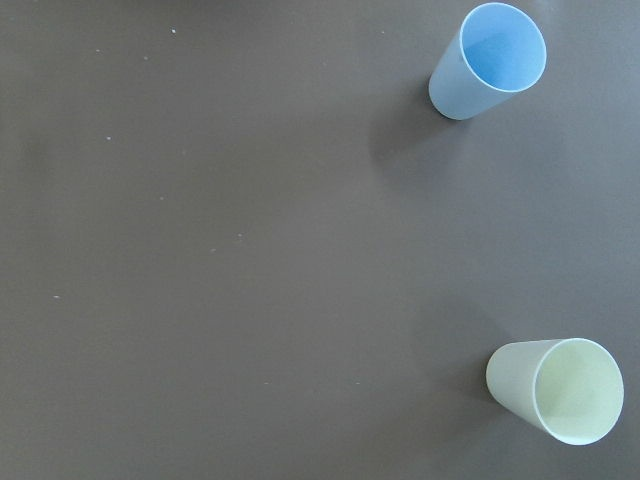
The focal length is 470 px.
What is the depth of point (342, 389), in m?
0.383
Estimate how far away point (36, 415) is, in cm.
33.6
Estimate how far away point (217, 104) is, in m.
0.398
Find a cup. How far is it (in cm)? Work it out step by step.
Location: (494, 59)
Edge pixels: (463, 20), (502, 100)
Apparent size = √((502 - 463)² + (100 - 20)²) = 89 px
Physical size ≈ 7.3 cm
Distance from the camera = focal length · physical size / apparent size = 470 · 7.3 / 89 = 38.6 cm
